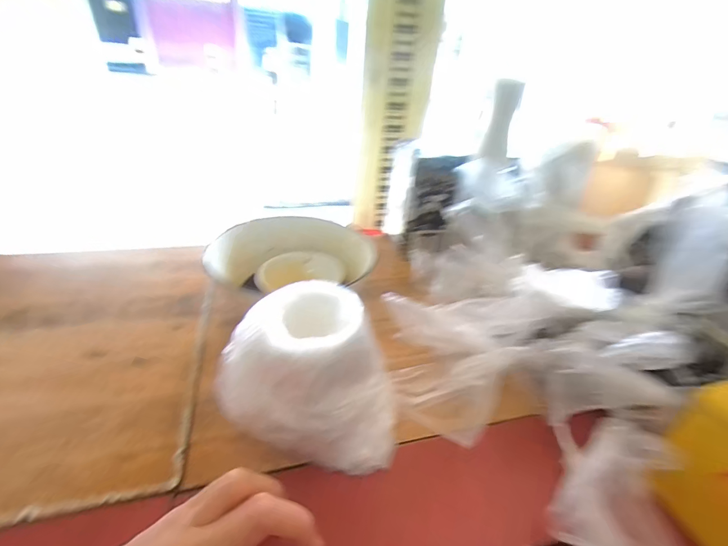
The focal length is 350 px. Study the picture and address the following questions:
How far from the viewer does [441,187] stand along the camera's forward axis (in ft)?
1.686

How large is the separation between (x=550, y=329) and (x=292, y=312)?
0.888 ft

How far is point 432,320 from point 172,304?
0.330 meters

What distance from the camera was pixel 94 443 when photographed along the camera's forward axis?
28.2 cm

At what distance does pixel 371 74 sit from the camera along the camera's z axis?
1.049 m

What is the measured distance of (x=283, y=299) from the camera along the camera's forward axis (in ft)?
0.950

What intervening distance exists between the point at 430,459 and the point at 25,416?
347mm

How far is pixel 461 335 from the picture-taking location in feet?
1.192

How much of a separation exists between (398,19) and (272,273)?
94.3 centimetres

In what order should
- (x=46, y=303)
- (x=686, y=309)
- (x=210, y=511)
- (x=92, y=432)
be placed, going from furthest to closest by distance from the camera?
(x=46, y=303) → (x=686, y=309) → (x=92, y=432) → (x=210, y=511)

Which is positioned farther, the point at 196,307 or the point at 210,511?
the point at 196,307

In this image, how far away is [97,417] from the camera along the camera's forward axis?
0.304 meters

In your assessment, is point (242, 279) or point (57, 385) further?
point (242, 279)

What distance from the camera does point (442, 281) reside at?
1.437ft

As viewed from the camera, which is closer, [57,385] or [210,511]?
[210,511]

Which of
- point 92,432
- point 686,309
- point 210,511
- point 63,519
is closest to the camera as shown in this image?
point 210,511

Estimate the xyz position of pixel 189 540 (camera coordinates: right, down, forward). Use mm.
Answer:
(-92, 141, 183)

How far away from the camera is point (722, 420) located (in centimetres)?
24.3

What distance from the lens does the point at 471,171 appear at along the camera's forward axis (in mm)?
402

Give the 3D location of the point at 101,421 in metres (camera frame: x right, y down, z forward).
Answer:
(-0.228, 0.129, 0.302)

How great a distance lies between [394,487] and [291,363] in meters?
0.129

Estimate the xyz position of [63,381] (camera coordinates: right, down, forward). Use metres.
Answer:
(-0.288, 0.104, 0.334)

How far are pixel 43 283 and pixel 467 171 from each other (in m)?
0.520
